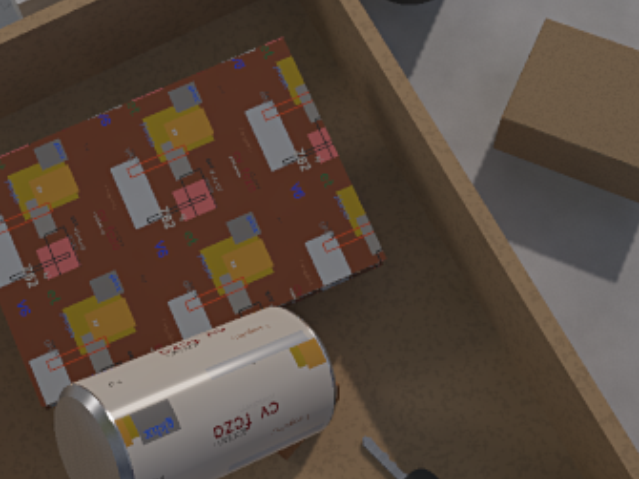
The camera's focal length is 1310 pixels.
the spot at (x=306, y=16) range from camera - 0.790 m.
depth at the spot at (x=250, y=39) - 0.784 m.
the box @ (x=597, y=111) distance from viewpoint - 0.725 m.
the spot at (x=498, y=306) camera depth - 0.689 m.
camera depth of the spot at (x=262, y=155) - 0.691 m.
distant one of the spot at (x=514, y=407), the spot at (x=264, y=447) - The spot at (x=514, y=407).
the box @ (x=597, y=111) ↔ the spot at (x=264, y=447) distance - 0.269 m.
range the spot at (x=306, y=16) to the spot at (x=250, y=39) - 0.036 m.
